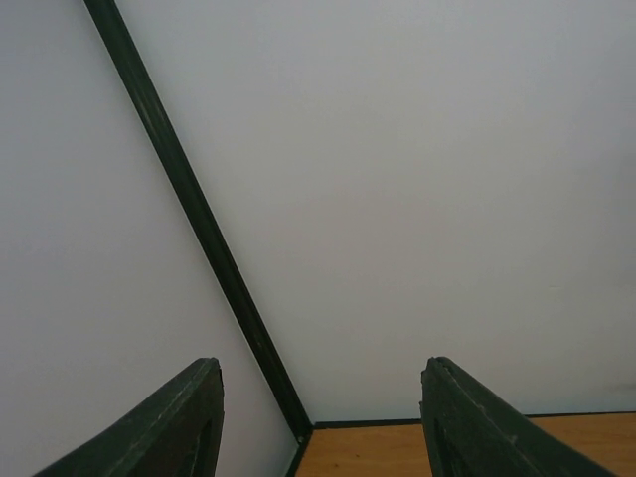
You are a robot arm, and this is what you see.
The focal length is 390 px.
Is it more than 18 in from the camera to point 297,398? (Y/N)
Y

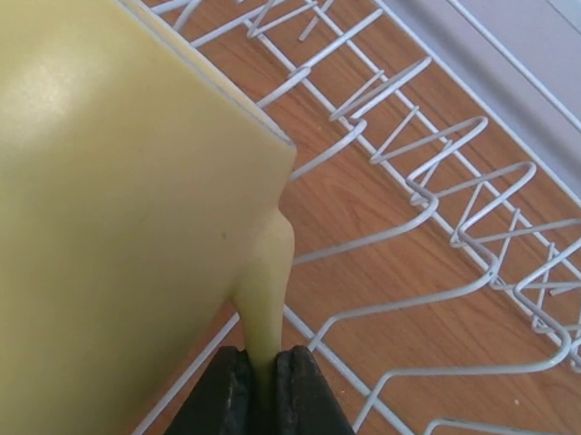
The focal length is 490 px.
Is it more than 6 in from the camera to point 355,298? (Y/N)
Y

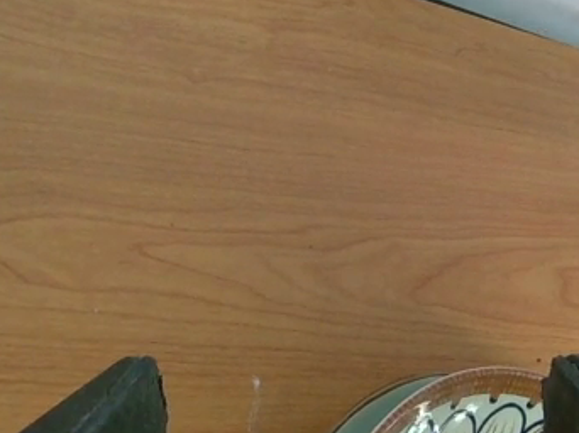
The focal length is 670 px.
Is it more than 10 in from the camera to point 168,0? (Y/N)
Y

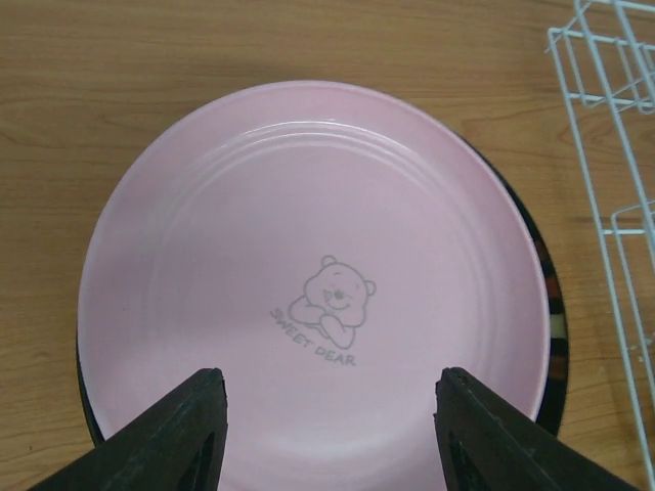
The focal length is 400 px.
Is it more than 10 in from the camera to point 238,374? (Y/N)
N

